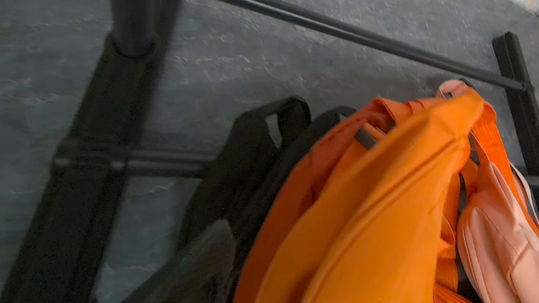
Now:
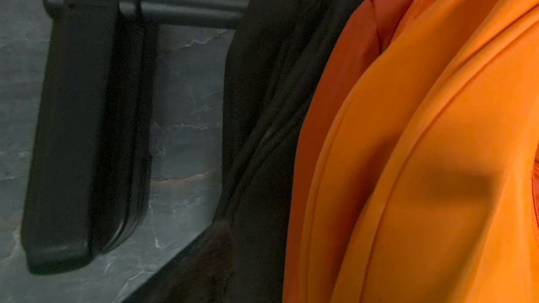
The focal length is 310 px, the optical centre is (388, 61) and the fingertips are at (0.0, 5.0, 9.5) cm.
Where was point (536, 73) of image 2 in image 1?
[411, 220]
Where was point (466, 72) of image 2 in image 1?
[362, 222]
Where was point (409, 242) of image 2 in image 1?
out of view
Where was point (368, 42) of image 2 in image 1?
[304, 193]
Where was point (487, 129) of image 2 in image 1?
[376, 265]
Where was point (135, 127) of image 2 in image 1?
[99, 271]
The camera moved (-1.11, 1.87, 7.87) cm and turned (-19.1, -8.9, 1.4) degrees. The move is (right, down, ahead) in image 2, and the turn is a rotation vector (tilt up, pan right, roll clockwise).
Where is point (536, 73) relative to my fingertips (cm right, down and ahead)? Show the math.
Match in image 1: (411, 220)
Lens distortion: small
Without the rotation = (411, 220) rotated by (19.1, 8.9, -1.4) degrees = (458, 106)
Shift in x = 458 - 536 = -78 px
Pixels from centre = 458 - 388 = 70 px
Depth = (focal length * move right - pixels from centre * move ahead) / shift = (310 * (-1.11) - 70 * 7.87) / (-78) = (-344.1 - 550.9) / (-78) = -895 / (-78) = 11.5 cm
Right of the camera = (x - centre x) * depth / focal length = (536 - 388) * 11.5 / 310 = 5.5 cm
Down from the camera = (y - centre y) * depth / focal length = (73 - 61) * 11.5 / 310 = 0.4 cm
Offset = (right, down, depth) - fingertips = (5.5, 0.4, 11.5) - (0.0, 5.0, 9.5) = (5.5, -4.6, 2.0) cm
If I closed now, would that point be between the fingertips? no
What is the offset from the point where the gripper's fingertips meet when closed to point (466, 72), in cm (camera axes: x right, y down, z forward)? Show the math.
Match in image 1: (362, 222)
Lens distortion: small
Without the rotation = (362, 222) rotated by (19.1, 8.9, -1.4) degrees = (413, 106)
Shift in x = 413 - 466 = -53 px
Pixels from centre = 413 - 388 = 25 px
Depth = (focal length * move right - pixels from centre * move ahead) / shift = (310 * (-1.11) - 25 * 7.87) / (-53) = (-344.1 - 196.75) / (-53) = -540.85 / (-53) = 10.2 cm
Right of the camera = (x - centre x) * depth / focal length = (466 - 388) * 10.2 / 310 = 2.6 cm
Down from the camera = (y - centre y) * depth / focal length = (72 - 61) * 10.2 / 310 = 0.4 cm
Offset = (right, down, depth) - fingertips = (2.6, 0.4, 10.2) - (0.0, 5.0, 9.5) = (2.6, -4.6, 0.7) cm
If I closed now, would that point be between the fingertips? no
